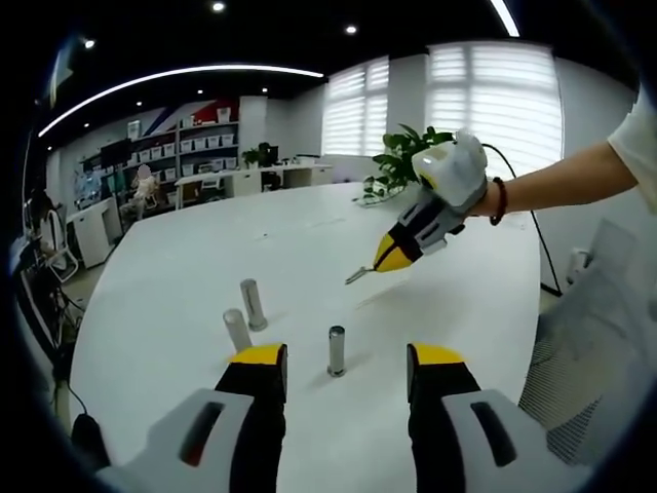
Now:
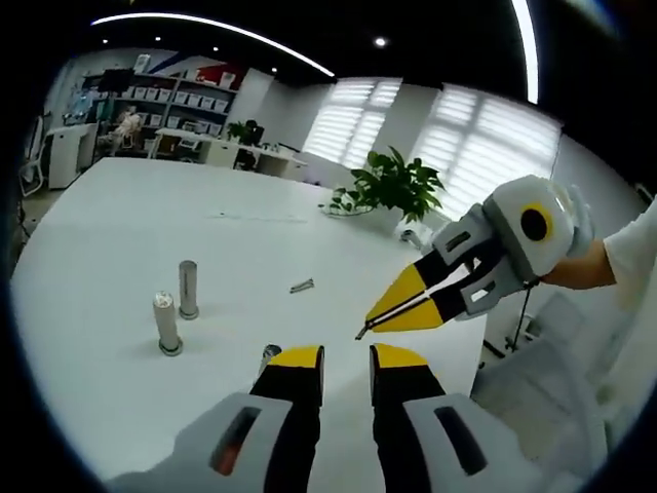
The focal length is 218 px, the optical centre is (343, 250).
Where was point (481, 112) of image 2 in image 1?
[473, 61]
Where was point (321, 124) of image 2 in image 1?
[330, 124]
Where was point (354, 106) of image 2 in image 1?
[354, 97]
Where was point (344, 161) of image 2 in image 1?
[365, 152]
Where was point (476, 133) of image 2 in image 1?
[477, 83]
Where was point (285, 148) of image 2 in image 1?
[305, 157]
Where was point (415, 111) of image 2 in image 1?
[412, 82]
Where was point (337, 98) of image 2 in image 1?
[335, 94]
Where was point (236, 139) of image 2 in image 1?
[255, 164]
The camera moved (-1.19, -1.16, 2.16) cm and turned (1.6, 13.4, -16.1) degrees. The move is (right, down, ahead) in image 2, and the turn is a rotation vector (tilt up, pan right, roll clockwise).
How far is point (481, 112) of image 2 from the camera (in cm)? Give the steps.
In image 1: (473, 61)
Lens distortion: too large to triangulate
Depth by eye: about 190.1 cm
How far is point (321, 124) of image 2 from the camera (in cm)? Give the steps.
In image 1: (330, 124)
Lens distortion: too large to triangulate
Depth by eye: about 383.0 cm
